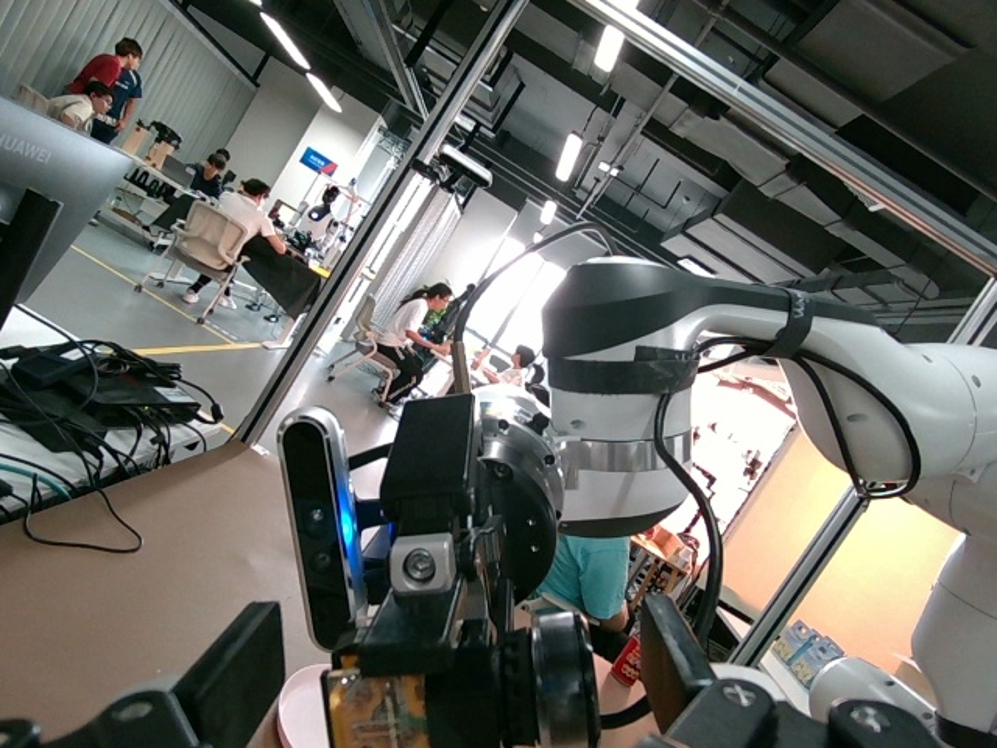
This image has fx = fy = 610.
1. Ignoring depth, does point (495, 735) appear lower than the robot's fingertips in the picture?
yes
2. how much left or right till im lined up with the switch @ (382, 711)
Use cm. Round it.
left 2 cm
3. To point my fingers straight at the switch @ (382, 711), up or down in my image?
down
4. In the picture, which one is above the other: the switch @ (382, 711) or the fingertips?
the fingertips
